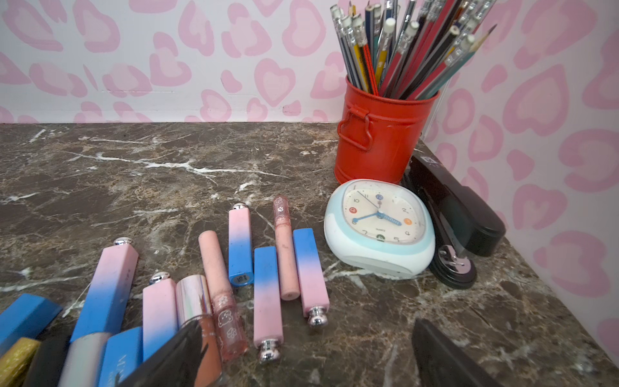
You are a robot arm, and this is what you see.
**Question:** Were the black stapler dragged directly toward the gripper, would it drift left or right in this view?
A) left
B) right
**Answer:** A)

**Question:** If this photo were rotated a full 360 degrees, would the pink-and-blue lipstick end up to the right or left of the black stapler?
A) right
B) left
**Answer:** B)

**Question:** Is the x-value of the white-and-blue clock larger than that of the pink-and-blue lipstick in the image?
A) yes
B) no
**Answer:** A)

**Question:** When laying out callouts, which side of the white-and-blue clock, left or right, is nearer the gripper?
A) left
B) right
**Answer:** A)

